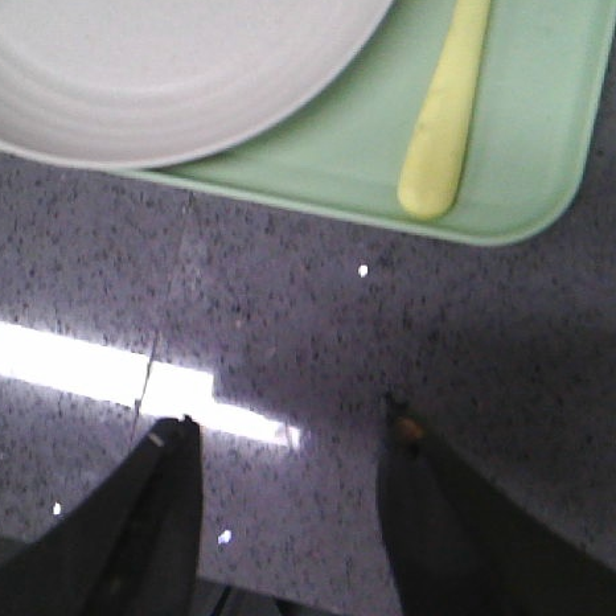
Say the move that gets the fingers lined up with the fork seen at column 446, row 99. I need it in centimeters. Go 6.1 centimetres to the right and 4.9 centimetres up.
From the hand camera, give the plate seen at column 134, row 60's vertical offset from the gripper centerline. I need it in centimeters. 6.2 centimetres up.
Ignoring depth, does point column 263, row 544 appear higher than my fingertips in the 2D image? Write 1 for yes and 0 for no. 0.
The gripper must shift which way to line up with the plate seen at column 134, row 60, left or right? Left, that's it.
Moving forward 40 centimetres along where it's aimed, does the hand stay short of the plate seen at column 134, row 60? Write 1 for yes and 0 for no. 0
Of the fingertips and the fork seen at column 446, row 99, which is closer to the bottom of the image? The fingertips are closer to the bottom edge than the fork seen at column 446, row 99.
